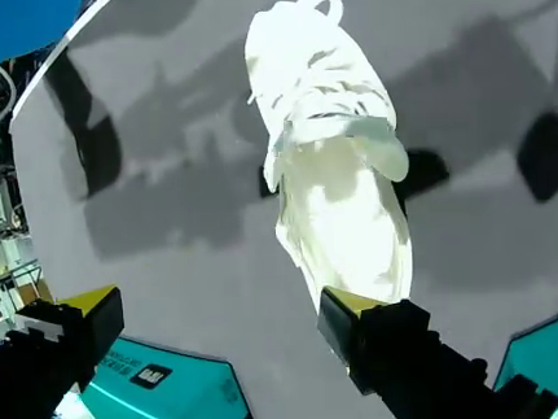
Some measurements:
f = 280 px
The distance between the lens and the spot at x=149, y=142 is 31.8 cm.
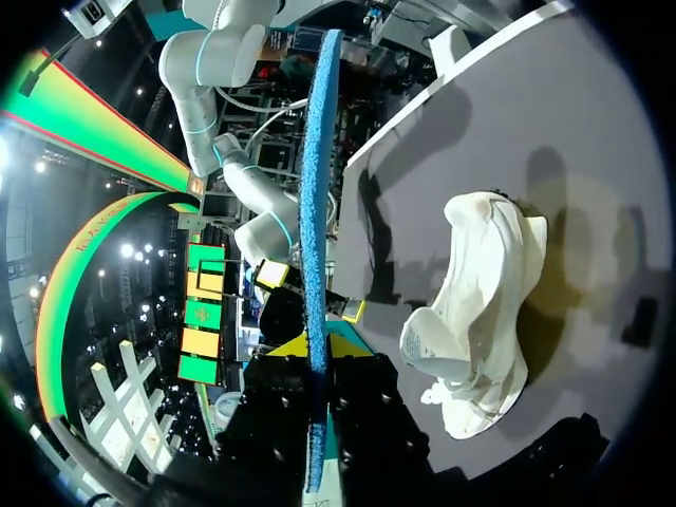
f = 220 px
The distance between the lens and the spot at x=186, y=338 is 518.1 cm.
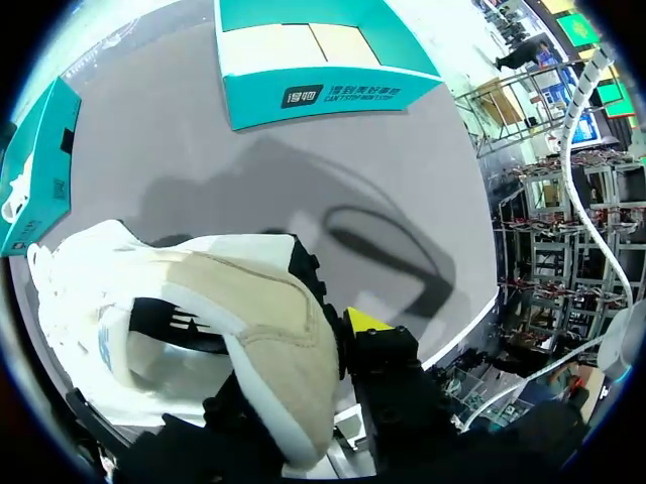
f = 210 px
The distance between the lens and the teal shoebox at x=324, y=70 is 21.2 cm.
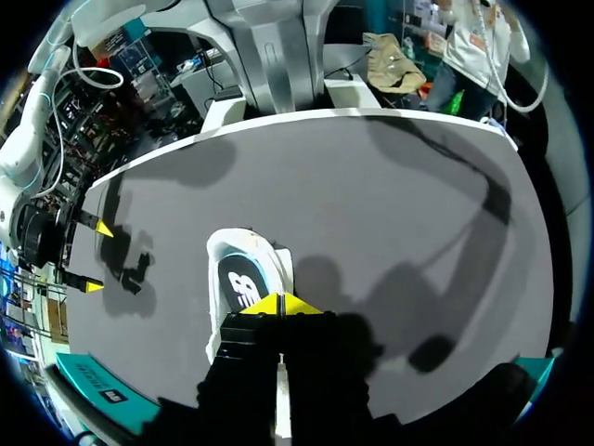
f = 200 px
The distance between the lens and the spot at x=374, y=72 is 111.2 cm.
